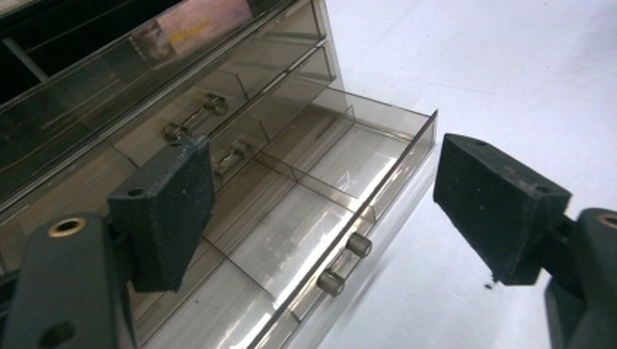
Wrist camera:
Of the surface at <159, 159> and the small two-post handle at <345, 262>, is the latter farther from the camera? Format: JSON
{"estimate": true}
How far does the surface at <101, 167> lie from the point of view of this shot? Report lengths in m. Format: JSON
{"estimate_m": 0.141}
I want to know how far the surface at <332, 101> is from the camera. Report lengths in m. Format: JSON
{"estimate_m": 0.256}
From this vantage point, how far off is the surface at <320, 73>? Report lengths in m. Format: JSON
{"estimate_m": 0.229}
